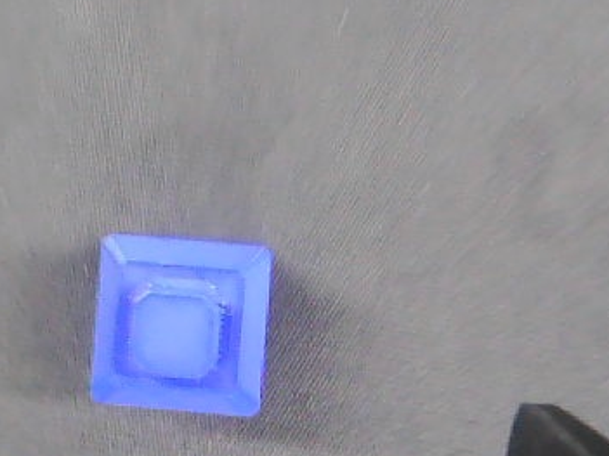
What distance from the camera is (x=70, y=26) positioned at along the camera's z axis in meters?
0.300

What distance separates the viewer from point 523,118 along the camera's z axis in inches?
12.07

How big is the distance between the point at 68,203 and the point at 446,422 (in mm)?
152

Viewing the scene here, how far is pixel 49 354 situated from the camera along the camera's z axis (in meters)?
0.294

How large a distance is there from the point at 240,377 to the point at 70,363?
0.309 ft

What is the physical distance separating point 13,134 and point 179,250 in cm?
10.7

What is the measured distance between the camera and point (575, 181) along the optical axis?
12.08 inches

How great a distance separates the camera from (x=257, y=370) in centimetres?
22.7

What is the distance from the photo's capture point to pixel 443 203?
0.997 ft

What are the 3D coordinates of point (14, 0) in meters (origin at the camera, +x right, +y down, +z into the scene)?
(-0.102, -0.080, 0.299)

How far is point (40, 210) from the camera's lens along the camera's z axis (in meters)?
0.296

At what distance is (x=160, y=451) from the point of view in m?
0.295

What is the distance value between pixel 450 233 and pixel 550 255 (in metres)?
0.035

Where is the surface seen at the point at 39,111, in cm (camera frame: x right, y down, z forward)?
(-9.4, -4.1, 29.8)

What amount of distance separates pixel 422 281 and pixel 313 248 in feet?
0.129

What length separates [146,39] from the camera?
30.1 centimetres

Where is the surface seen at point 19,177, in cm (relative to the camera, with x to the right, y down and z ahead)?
(-10.0, -1.8, 29.7)
